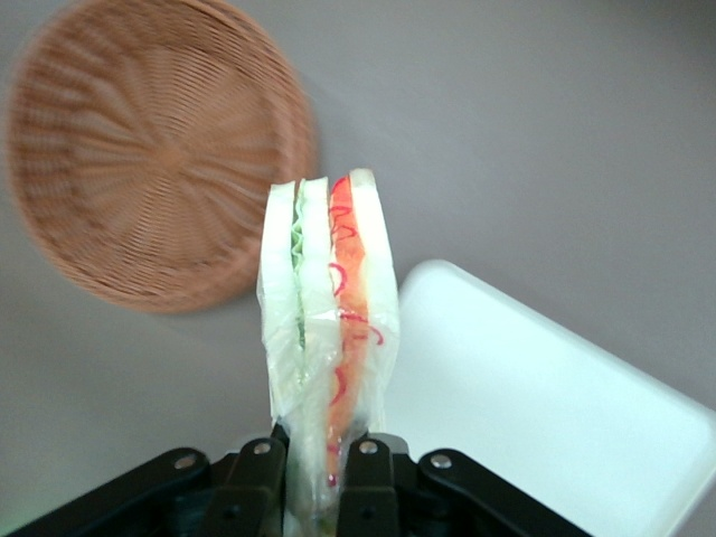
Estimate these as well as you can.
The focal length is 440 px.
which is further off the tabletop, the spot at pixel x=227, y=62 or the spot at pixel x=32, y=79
The spot at pixel x=32, y=79 is higher.

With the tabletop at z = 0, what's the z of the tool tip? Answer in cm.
The drop is 29.1 cm.

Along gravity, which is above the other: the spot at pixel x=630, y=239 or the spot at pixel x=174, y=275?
The spot at pixel x=174, y=275 is higher.

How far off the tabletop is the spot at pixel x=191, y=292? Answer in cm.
It's 4.6 cm up.

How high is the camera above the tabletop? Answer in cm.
It's 44.8 cm up.

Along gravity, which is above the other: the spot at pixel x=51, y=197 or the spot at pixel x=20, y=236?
It's the spot at pixel x=51, y=197.

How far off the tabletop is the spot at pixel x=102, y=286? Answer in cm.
Its height is 4.6 cm.

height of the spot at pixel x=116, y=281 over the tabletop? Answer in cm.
Its height is 3.7 cm.

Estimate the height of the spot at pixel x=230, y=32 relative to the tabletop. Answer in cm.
Its height is 5.1 cm.

